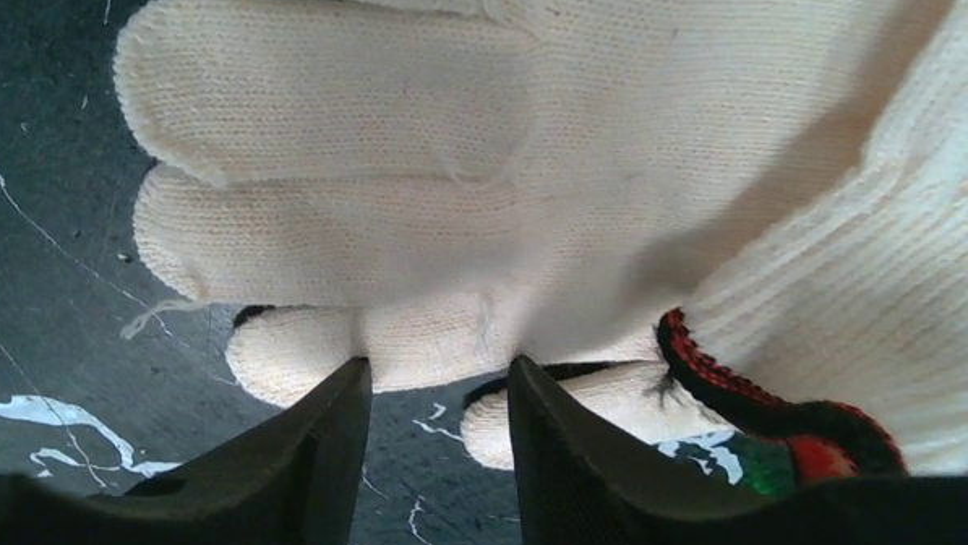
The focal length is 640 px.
[request] Fingertips to the beige glove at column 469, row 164: how far? Answer in a sentence.
[reply] I'd put it at 6 centimetres.
